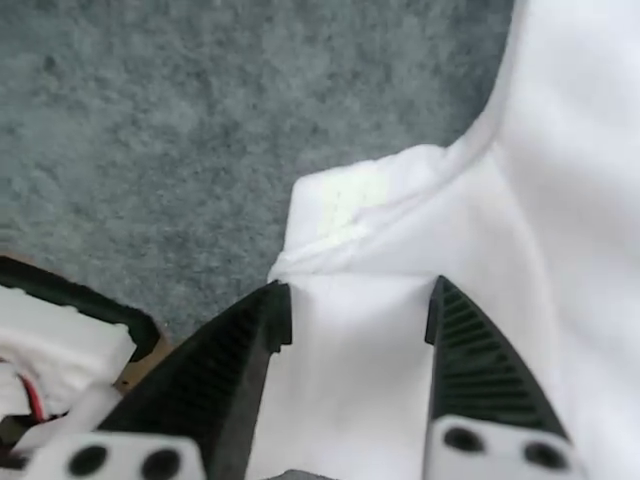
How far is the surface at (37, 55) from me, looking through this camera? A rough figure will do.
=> 10 cm
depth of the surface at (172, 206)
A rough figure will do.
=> 12 cm
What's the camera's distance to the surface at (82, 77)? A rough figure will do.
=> 10 cm
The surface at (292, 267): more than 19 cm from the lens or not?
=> nope
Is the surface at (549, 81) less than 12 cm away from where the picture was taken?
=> yep
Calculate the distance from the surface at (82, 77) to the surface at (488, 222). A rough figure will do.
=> 10 cm
